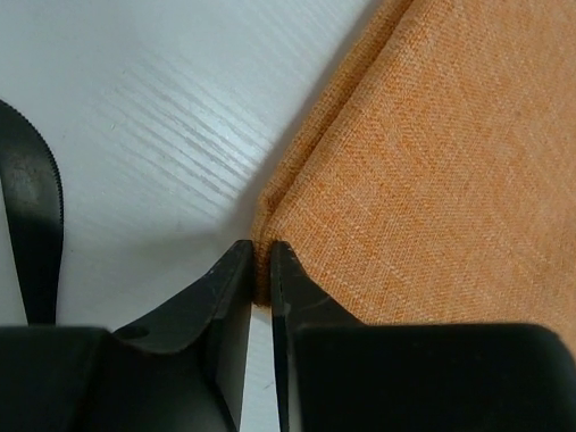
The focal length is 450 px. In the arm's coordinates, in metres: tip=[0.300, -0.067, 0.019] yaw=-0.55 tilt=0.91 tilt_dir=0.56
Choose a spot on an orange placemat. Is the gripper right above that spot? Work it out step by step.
Orange placemat: pixel (460, 179)
Spot straight below the gripper: (260, 247)
Gap right in the image ~ 0.100 m
Gap up in the image ~ 0.020 m
Image right, in the arm's axes = (cos(yaw), sin(yaw)) = (cos(-0.55), sin(-0.55)) = (0.853, -0.523)
Image up, in the arm's axes = (-sin(yaw), cos(yaw)) = (0.523, 0.853)
Move = gap right * image right + gap up * image up = 0.100 * (0.853, -0.523) + 0.020 * (0.523, 0.853) = (0.096, -0.035) m
Goal = tip + move = (0.300, -0.067) + (0.096, -0.035) = (0.396, -0.102) m
Length of the move = sqrt(0.096**2 + (-0.035)**2) = 0.102 m
Lined up (within 0.02 m)? 0.102 >= 0.02, so no
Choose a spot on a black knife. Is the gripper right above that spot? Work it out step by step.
Black knife: pixel (26, 162)
Spot straight below the gripper: (260, 247)
Gap right in the image ~ -0.070 m
Gap up in the image ~ 0.030 m
Image right, in the arm's axes = (cos(yaw), sin(yaw)) = (cos(-0.55), sin(-0.55)) = (0.853, -0.523)
Image up, in the arm's axes = (-sin(yaw), cos(yaw)) = (0.523, 0.853)
Move = gap right * image right + gap up * image up = -0.070 * (0.853, -0.523) + 0.030 * (0.523, 0.853) = (-0.044, 0.062) m
Goal = tip + move = (0.300, -0.067) + (-0.044, 0.062) = (0.256, -0.005) m
Length of the move = sqrt((-0.044)**2 + 0.062**2) = 0.076 m
Lined up (within 0.02 m)? 0.076 >= 0.02, so no
